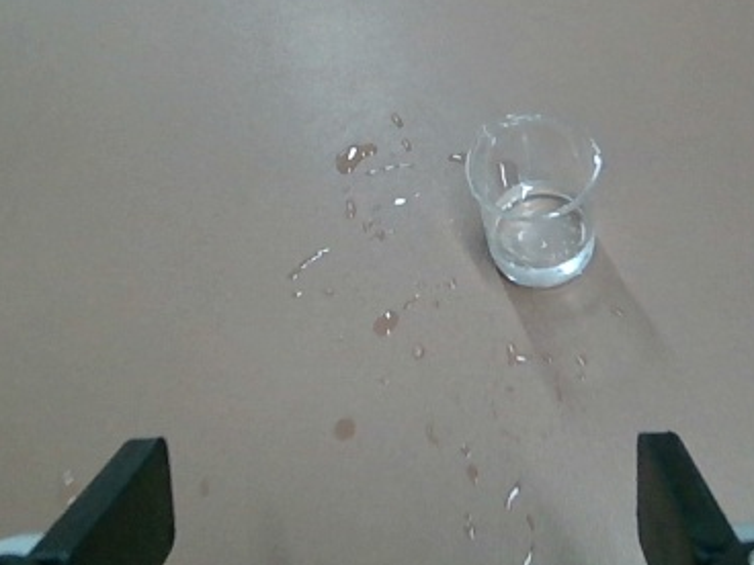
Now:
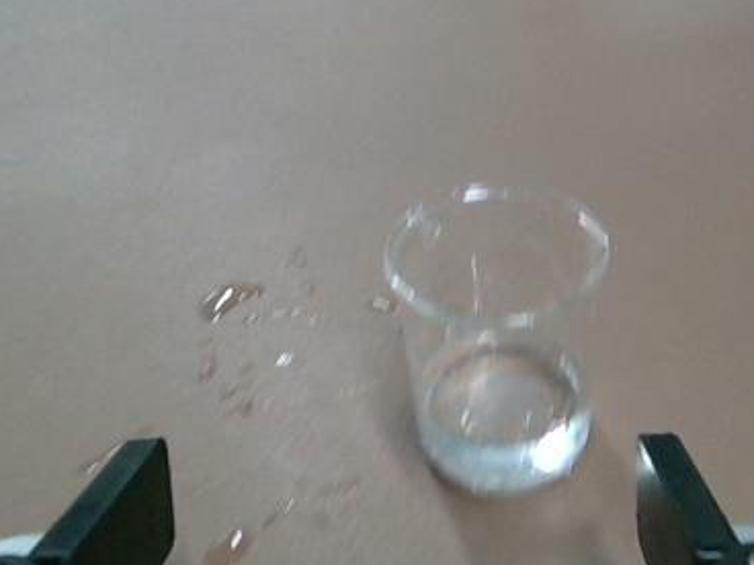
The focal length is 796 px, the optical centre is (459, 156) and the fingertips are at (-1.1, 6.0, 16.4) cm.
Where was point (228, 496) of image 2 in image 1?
[379, 291]
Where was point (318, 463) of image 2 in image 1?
[429, 270]
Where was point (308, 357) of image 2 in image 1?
[417, 198]
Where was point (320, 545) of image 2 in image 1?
[437, 320]
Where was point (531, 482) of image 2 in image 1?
[559, 279]
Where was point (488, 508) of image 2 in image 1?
[533, 295]
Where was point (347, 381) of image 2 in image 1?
[443, 214]
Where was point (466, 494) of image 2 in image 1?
[520, 285]
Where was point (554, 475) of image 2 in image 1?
[572, 279]
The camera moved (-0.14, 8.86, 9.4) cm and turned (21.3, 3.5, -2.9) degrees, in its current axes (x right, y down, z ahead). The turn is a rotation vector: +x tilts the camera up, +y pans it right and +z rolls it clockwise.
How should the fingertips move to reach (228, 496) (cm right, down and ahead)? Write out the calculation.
In image 1: (379, 291)
Lens distortion: small
Corrected for the turn = (379, 291) rotated by (-21.3, -3.5, 2.9) degrees = (297, 629)
Parallax in y = 629 − 496 = 133 px
Pixels from centre = 629 − 156 = 473 px
Depth = (focal length × move down − pixels from centre × move ahead) ÷ parallax = (796 × 8.86 − 473 × 9.4) ÷ 133 = (7052.56 − 4446.2) ÷ 133 = 2606.36 ÷ 133 = 19.6 cm
Right of the camera = (x − centre x) × depth ÷ focal length = (228 − 459) × 19.6 ÷ 796 = -5.7 cm
Down from the camera = (y − centre y) × depth ÷ focal length = (496 − 156) × 19.6 ÷ 796 = 8.4 cm
Offset = (right, down, depth) − fingertips = (-5.7, 8.4, 19.6) − (-1.1, 6.0, 16.4) = (-4.6, 2.4, 3.2) cm
Between the fingers? no
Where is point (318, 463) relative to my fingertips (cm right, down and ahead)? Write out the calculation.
In image 1: (429, 270)
Lens distortion: small
Corrected for the turn = (429, 270) rotated by (-21.3, -3.5, 2.9) degrees = (357, 603)
Parallax in y = 603 − 463 = 140 px
Pixels from centre = 603 − 156 = 447 px
Depth = (focal length × move down − pixels from centre × move ahead) ÷ parallax = (796 × 8.86 − 447 × 9.4) ÷ 140 = (7052.56 − 4201.8) ÷ 140 = 2850.76 ÷ 140 = 20.4 cm
Right of the camera = (x − centre x) × depth ÷ focal length = (318 − 459) × 20.4 ÷ 796 = -3.6 cm
Down from the camera = (y − centre y) × depth ÷ focal length = (463 − 156) × 20.4 ÷ 796 = 7.9 cm
Offset = (right, down, depth) − fingertips = (-3.6, 7.9, 20.4) − (-1.1, 6.0, 16.4) = (-2.5, 1.9, 4.0) cm
Between the fingers? no
